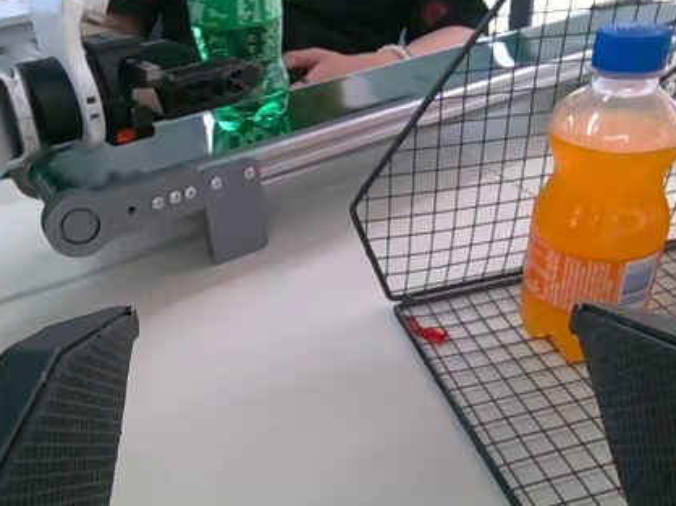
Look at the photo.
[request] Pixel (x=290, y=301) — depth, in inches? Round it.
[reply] 15 inches, roughly.
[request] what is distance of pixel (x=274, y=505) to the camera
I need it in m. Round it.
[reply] Looks like 0.26 metres.
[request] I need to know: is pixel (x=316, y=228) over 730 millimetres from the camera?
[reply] No
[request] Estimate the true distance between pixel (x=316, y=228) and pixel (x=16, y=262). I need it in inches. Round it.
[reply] About 9 inches, straight-line.
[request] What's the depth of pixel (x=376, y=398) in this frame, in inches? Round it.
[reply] I'd say 12 inches.
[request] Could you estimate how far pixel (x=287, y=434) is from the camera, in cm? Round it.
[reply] Depth: 30 centimetres.
